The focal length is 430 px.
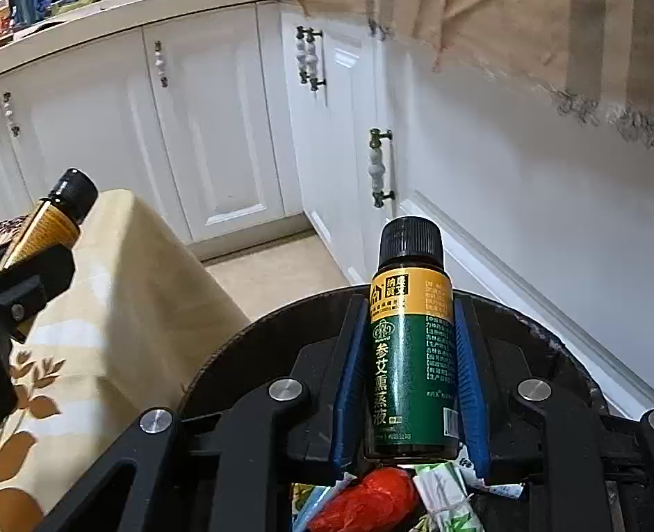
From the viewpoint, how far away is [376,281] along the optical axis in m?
0.119

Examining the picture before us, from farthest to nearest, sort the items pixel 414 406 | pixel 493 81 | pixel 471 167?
1. pixel 471 167
2. pixel 493 81
3. pixel 414 406

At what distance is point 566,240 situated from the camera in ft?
0.991

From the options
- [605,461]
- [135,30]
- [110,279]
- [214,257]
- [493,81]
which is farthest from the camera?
[214,257]

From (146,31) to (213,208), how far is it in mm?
532

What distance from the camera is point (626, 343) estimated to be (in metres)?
0.268

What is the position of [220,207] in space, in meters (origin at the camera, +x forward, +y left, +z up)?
(1.218, 0.313, 0.161)

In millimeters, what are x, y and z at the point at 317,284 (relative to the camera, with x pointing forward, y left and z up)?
(1174, 25, -49)

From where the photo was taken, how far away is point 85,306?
0.800ft

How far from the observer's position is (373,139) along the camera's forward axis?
54.1cm

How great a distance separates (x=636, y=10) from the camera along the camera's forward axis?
13.1cm

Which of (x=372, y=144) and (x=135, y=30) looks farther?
(x=135, y=30)

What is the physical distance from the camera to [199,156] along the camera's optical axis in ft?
3.615

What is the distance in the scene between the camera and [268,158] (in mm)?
1175

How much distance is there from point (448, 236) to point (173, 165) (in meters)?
0.855

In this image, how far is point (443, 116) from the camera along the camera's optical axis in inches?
16.39

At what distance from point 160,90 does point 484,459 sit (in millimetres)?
1101

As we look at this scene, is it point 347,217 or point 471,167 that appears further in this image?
point 347,217

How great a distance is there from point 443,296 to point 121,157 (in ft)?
3.673

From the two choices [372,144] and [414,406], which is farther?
[372,144]

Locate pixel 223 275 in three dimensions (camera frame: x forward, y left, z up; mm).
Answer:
(1267, 312, -33)

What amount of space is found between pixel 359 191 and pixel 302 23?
1.206 feet

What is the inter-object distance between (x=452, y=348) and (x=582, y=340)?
291 mm
